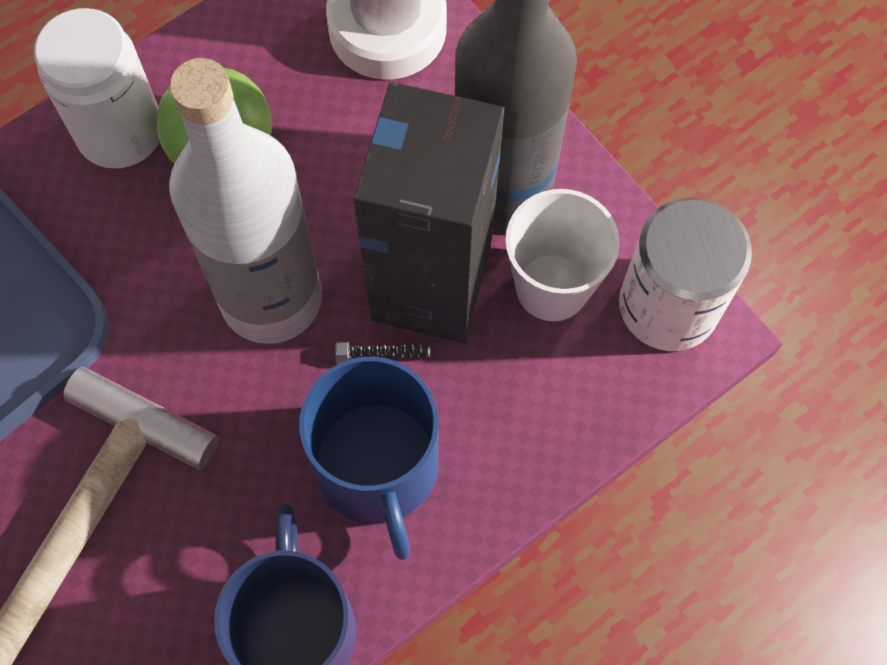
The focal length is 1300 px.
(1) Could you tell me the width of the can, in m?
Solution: 0.070 m
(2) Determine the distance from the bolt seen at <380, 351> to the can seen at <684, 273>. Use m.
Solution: 0.225 m
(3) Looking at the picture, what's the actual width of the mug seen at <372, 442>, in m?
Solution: 0.101 m
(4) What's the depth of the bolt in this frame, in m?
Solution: 0.929 m
